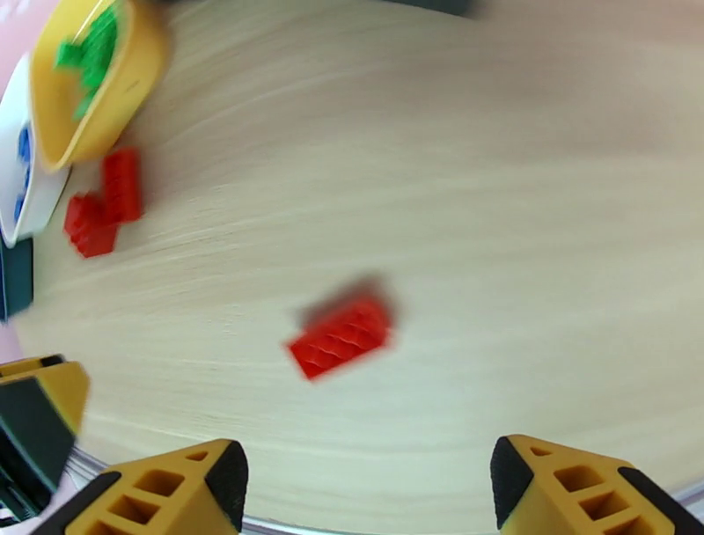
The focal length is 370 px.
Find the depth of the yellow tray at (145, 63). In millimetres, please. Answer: Approximately 216 millimetres.
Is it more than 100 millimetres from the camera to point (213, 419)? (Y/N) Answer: Y.
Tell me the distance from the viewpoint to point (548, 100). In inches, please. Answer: Approximately 7.2 inches.
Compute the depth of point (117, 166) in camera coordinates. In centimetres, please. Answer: Approximately 25.1 centimetres.
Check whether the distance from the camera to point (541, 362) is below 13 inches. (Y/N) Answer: Y.
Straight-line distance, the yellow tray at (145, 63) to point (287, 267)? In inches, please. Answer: Approximately 8.2 inches.
